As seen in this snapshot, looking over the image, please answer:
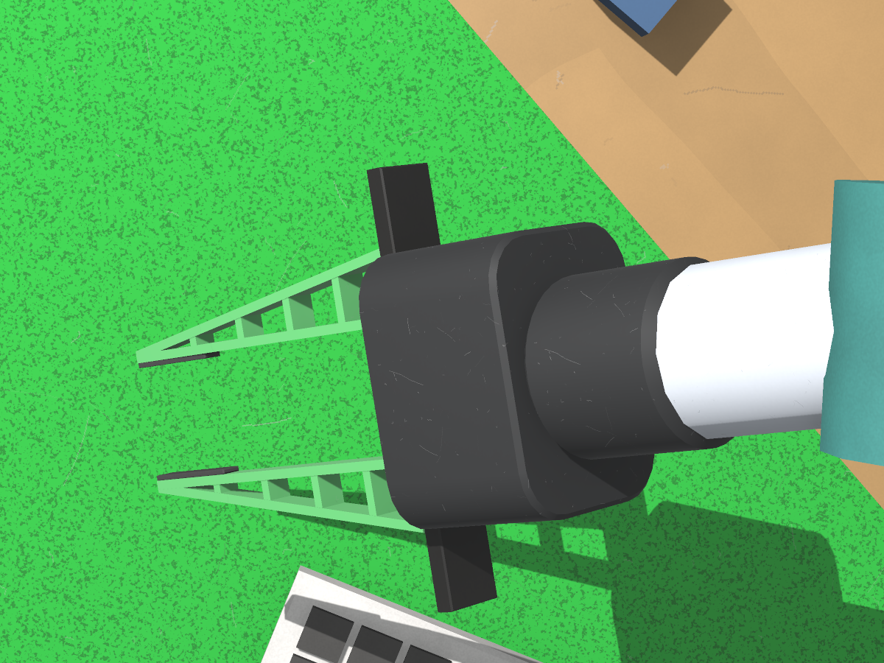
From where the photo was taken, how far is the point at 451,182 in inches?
33.33

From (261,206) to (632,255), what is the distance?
0.14 m

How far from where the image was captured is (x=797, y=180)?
2.775ft

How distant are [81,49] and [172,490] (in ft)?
0.63

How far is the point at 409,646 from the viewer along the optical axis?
84.7cm

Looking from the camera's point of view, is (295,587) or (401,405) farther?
(295,587)

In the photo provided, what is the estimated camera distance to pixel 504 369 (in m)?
0.60

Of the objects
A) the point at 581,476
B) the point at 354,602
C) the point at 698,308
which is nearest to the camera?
the point at 698,308

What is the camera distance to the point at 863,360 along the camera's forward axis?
0.53m

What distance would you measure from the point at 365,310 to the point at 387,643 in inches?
9.50

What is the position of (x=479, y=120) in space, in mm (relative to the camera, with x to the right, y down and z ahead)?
(13, -76, 845)

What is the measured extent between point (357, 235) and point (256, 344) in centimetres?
15.6

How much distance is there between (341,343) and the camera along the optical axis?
0.85 meters

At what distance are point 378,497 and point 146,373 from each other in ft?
0.66

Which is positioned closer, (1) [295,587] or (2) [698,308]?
(2) [698,308]

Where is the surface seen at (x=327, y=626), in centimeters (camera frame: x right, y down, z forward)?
(-4.1, 10.6, 84.3)

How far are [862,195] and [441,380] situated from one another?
0.14 m

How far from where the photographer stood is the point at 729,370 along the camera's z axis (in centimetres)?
56.4

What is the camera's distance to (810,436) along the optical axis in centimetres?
85.4

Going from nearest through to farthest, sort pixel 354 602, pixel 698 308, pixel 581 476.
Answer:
1. pixel 698 308
2. pixel 581 476
3. pixel 354 602

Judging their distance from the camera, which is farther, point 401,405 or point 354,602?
point 354,602

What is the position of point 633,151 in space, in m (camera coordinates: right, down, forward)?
(0.069, -0.065, 0.845)

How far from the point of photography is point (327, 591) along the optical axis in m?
0.84
